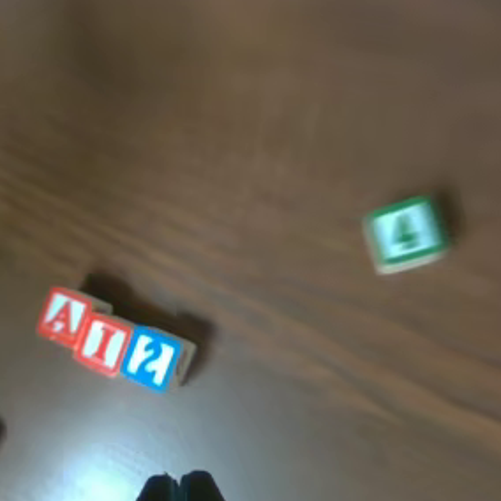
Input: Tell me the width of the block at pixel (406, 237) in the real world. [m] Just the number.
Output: 0.036
